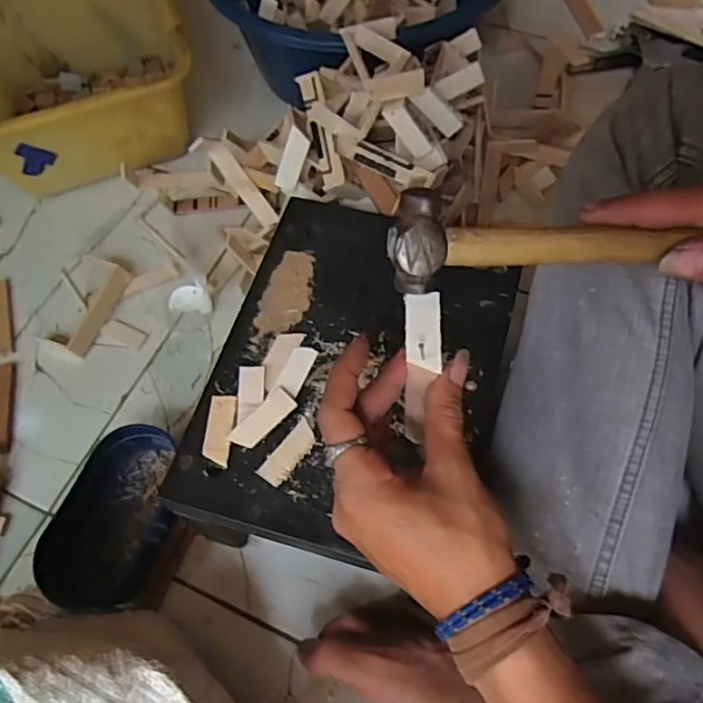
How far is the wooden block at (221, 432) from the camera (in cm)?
41.7
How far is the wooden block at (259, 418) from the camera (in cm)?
41.3
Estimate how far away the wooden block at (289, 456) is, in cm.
40.6
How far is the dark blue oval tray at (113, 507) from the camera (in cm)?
51.2
